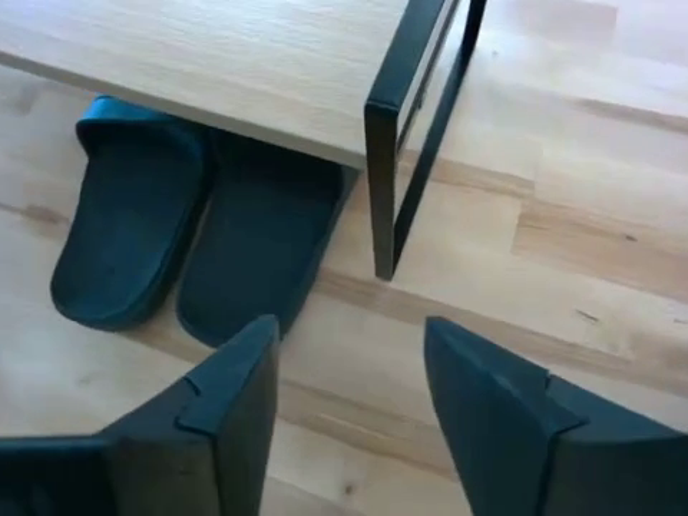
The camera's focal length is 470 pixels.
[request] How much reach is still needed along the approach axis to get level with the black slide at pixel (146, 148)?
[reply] 23.3 cm.
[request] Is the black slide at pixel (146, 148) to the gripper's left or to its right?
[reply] Left.
